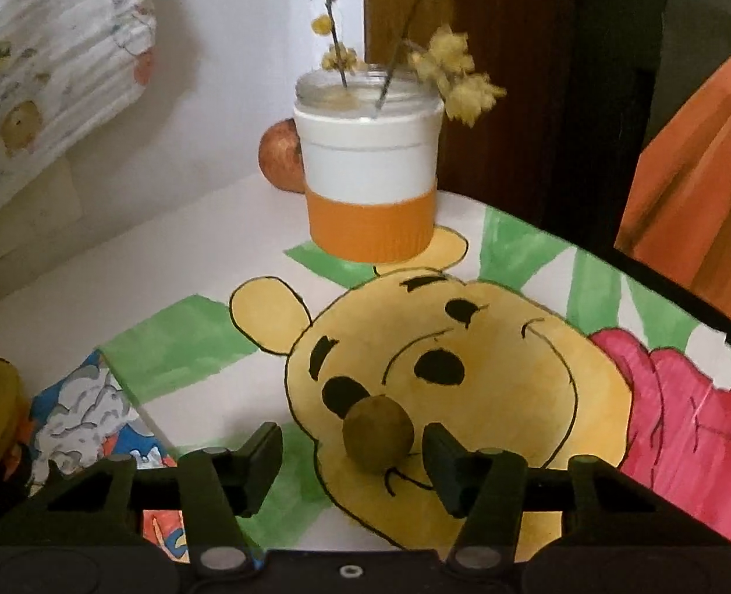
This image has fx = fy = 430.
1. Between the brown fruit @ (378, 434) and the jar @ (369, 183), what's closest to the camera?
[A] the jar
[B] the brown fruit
[B]
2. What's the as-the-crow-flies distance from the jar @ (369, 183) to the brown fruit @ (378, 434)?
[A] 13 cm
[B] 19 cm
[A]
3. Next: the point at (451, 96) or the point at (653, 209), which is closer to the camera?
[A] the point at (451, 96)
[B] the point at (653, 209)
[A]
